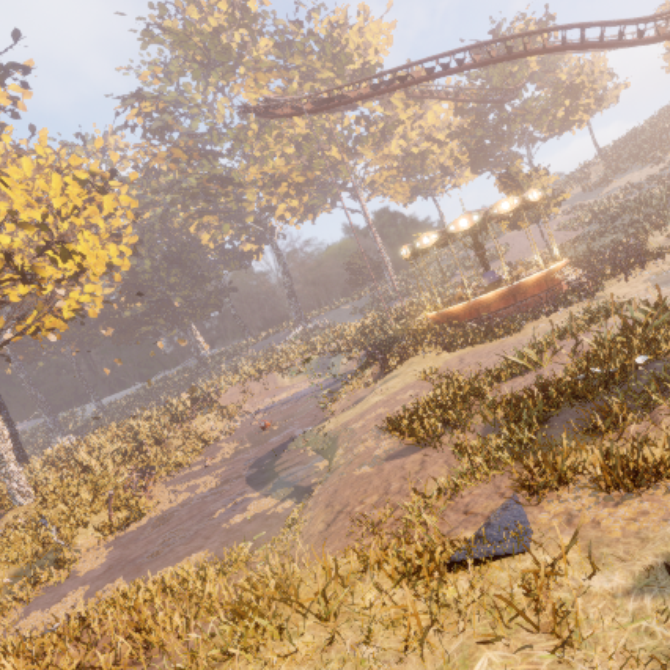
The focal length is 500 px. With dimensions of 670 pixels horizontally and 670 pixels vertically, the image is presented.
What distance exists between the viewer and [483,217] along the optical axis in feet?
74.6

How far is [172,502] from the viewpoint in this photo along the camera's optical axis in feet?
54.5

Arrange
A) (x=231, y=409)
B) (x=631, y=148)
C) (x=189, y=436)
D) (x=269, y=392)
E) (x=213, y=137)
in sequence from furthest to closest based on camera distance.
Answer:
(x=631, y=148) → (x=213, y=137) → (x=269, y=392) → (x=231, y=409) → (x=189, y=436)

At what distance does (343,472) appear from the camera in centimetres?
1025

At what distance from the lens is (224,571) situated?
28.0 ft

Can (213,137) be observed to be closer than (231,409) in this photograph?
No

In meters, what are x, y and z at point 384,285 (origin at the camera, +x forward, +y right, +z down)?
(69.21, 7.02, -6.69)

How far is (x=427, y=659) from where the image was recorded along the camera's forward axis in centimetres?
396

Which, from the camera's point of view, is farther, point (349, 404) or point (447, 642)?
point (349, 404)

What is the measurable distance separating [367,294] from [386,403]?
56.9 meters

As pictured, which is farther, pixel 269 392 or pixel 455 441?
pixel 269 392

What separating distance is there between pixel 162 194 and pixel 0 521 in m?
63.5

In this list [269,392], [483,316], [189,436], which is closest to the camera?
[483,316]

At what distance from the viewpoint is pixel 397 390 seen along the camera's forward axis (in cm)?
1638

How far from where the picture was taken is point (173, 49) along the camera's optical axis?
62.1 meters

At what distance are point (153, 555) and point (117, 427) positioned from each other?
2386 centimetres

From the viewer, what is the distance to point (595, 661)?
11.2 ft

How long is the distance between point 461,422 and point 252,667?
6312 millimetres

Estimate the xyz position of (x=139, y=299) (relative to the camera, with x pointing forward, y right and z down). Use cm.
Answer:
(5510, -2018, -355)

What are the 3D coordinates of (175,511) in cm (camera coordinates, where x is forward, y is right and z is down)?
(1517, -465, 525)

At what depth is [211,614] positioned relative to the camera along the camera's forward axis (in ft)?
22.9

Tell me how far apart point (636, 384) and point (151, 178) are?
77.5 metres

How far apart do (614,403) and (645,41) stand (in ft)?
82.4
